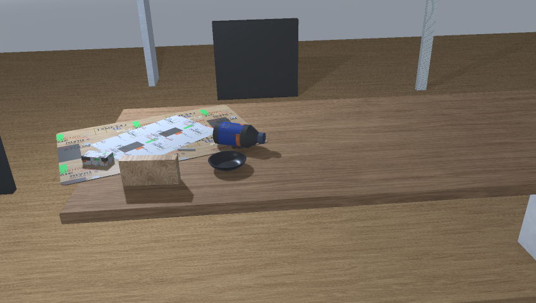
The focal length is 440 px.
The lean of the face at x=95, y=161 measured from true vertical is 0°.
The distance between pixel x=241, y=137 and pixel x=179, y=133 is 23 cm.
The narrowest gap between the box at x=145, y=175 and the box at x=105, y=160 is 10 cm.
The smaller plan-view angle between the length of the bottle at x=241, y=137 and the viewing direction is 69°.
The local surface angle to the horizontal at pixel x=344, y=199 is 88°.
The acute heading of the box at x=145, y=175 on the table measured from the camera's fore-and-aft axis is 90°.
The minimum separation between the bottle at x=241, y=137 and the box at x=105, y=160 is 26 cm.
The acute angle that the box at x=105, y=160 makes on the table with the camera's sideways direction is 11°.
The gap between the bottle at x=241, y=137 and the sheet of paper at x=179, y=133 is 5 cm.
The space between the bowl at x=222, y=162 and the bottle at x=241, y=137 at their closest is 4 cm.
